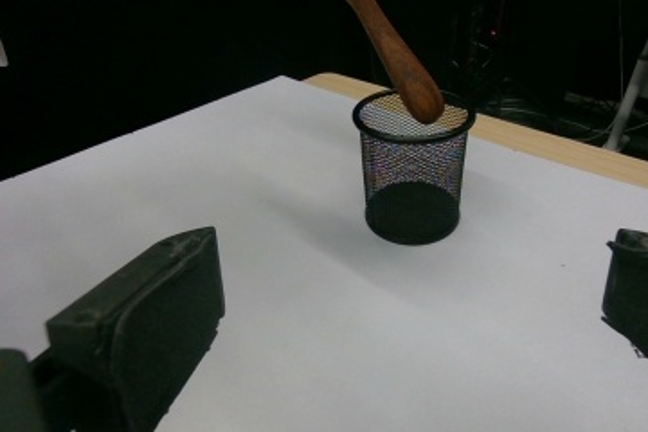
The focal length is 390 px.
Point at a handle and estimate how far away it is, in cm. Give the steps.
Position in the image: (413, 83)
Edge pixels: (383, 64), (408, 50)
Span in pixels = √((408 - 383)² + (64 - 50)²) = 29 px
Actual span ≈ 1.9 cm
Depth = focal length · actual span / span in pixels = 390 · 1.9 / 29 = 25.6 cm
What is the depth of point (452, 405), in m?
0.22
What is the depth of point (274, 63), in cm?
98.6
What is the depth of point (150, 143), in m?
0.47
